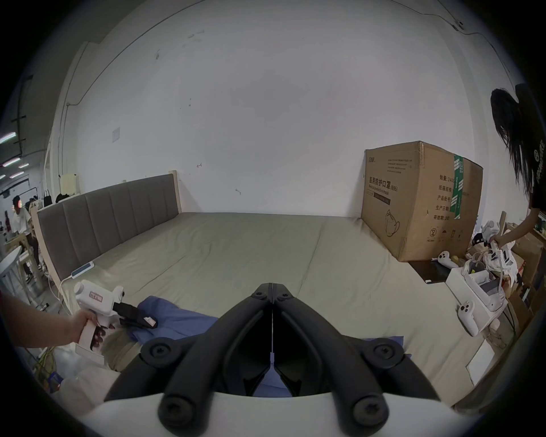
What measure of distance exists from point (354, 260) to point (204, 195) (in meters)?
1.178

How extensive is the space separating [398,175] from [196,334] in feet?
3.009

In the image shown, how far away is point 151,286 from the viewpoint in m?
0.417

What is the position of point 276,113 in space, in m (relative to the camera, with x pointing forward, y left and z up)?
(0.973, -0.023, 0.731)

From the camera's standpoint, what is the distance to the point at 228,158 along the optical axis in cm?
113.0

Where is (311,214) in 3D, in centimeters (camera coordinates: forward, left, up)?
(116.6, -28.1, 3.6)

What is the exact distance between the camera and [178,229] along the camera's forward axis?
2.996 ft

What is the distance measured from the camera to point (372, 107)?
2.723 ft

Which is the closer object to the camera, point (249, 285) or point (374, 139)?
point (249, 285)

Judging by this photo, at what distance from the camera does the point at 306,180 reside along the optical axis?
1095 mm

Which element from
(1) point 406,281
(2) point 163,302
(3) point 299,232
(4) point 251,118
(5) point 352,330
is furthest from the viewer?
(4) point 251,118

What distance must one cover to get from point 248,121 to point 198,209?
83.3cm

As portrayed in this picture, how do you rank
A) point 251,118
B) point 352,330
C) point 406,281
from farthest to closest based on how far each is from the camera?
point 251,118, point 406,281, point 352,330

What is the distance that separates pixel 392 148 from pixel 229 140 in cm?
105.4

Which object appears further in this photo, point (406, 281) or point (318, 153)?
point (318, 153)

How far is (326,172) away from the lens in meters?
1.053

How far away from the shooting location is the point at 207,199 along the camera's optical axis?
126.6 centimetres

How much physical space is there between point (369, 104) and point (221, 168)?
1.216 m

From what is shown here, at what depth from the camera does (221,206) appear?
49.77 inches

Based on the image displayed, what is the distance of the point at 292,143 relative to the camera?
1.028 metres

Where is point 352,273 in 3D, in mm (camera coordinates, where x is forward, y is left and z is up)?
(501, -276, -191)

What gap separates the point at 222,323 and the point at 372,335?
39.6 cm
